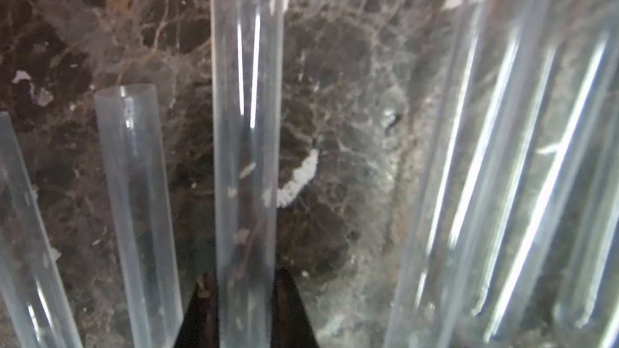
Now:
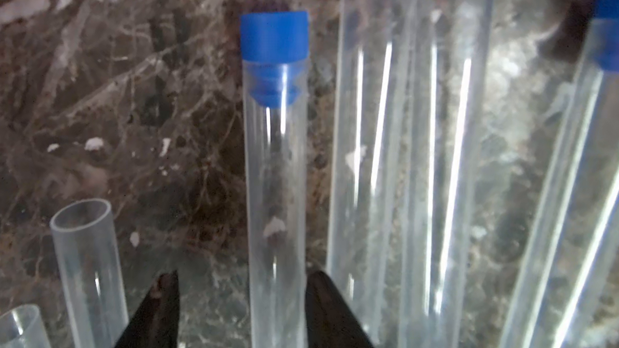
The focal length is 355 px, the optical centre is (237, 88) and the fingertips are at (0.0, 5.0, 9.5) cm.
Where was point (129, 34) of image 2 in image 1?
out of view
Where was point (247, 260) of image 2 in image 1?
[419, 45]
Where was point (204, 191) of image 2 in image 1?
out of view
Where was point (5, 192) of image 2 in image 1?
out of view
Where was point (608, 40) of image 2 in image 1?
out of view
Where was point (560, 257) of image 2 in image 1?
out of view
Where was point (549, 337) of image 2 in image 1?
out of view
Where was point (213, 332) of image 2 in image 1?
[356, 138]
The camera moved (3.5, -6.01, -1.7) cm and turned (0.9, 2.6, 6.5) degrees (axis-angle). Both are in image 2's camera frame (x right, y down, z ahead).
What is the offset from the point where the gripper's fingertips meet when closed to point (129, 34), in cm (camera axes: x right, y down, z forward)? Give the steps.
In image 1: out of view, so can't triangulate
Depth by eye ≈ 9.2 cm
Right of the camera = (x - centre x) · depth / focal length = (129 - 237) · 9.2 / 355 = -2.8 cm
Down from the camera = (y - centre y) · depth / focal length = (34 - 88) · 9.2 / 355 = -1.4 cm
Offset = (right, down, depth) - fingertips = (-2.8, -1.4, 9.2) - (0.0, 5.0, 9.5) = (-2.8, -6.4, -0.3) cm
If I closed now, would that point be between the fingertips? no
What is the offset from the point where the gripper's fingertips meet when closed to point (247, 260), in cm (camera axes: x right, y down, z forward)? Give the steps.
In image 1: (419, 45)
Lens distortion: small
With the camera's turn undone = (419, 45) rotated by (-0.9, -2.6, -6.5) degrees = (393, 33)
Disparity in y = 33 - 260 = -227 px
Pixels from centre = 33 - 88 = -55 px
Depth = (focal length · move down - pixels from centre · move ahead) / disparity = (355 · (-6.01) - (-55) · (-1.7)) / (-227) = (-2133.55 - 93.5) / (-227) = -2227.05 / (-227) = 9.8 cm
Right of the camera ≈ 0.3 cm
Down from the camera ≈ 4.5 cm
Offset = (right, down, depth) - fingertips = (0.3, 4.5, 9.8) - (0.0, 5.0, 9.5) = (0.3, -0.5, 0.3) cm
If I closed now, would that point be between the fingertips? yes
